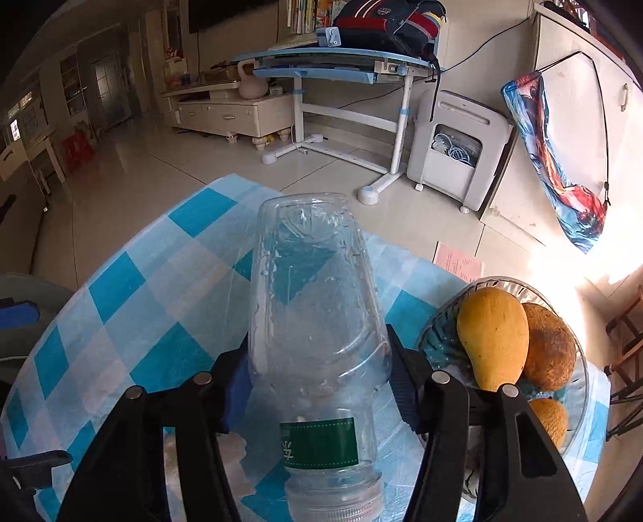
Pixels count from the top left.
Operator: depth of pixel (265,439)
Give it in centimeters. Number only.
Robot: 10.2
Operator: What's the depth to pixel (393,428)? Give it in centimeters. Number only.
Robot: 10.5
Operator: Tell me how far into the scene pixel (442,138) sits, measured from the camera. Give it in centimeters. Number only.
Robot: 79.8
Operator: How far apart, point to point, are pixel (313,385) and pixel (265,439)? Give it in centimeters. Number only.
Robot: 5.4
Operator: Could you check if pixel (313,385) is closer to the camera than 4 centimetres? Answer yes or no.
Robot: No.
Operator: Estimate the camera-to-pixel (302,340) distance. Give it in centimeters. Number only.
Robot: 9.2
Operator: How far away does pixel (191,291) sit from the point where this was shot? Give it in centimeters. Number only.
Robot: 15.8
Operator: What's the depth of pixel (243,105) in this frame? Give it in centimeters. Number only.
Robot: 108.8
